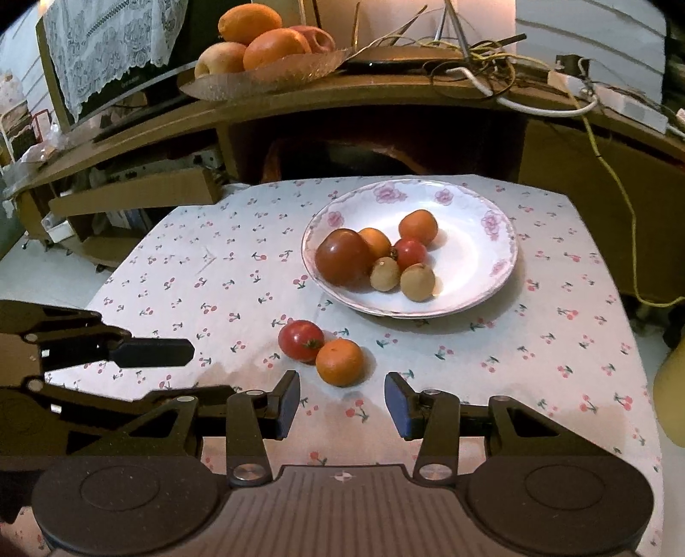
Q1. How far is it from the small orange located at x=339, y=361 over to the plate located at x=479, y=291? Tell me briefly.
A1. approx 4.5 inches

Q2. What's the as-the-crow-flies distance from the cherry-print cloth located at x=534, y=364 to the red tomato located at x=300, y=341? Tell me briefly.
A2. Estimated: 6.6 inches.

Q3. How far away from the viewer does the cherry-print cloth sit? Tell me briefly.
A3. Estimated at 7.6 inches.

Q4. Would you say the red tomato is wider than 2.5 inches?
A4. No.

